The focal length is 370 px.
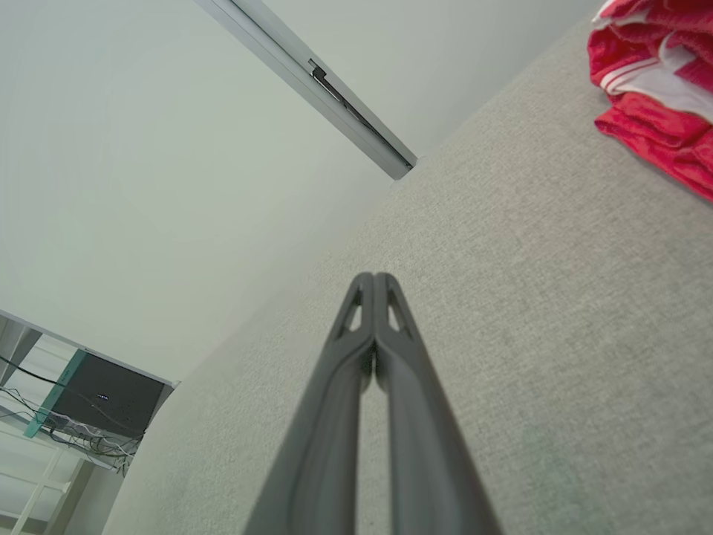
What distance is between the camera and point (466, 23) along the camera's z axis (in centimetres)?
54.0

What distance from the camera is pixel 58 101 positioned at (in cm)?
63.9

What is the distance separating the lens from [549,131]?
0.24 m

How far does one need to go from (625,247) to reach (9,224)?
43.49 inches

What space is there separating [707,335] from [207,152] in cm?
74.5

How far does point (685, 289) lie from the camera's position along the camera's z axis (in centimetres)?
13.2

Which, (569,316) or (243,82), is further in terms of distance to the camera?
(243,82)

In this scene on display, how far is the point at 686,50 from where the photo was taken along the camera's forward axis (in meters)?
0.15

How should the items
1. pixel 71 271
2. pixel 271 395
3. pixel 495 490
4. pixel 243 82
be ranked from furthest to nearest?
pixel 71 271
pixel 243 82
pixel 271 395
pixel 495 490

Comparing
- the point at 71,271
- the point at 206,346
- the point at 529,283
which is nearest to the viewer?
the point at 529,283

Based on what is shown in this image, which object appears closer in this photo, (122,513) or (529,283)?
(529,283)

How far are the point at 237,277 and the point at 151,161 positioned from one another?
1.020 ft

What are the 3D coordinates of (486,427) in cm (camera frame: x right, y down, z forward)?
(6.0, 7.5, 16.6)

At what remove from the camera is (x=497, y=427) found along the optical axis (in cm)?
16.2

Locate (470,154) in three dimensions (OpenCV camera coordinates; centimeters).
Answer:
(10.0, -9.9, 31.1)

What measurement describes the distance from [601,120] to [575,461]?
0.18 meters

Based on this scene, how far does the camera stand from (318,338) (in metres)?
0.33

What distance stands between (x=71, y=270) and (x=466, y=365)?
1028 millimetres

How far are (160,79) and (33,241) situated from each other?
0.53 metres

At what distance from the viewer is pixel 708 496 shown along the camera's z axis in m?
0.10

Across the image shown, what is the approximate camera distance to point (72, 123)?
665mm

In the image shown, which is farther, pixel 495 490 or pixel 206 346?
pixel 206 346

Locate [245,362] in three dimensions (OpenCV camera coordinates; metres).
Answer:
(-0.131, 0.113, 0.440)
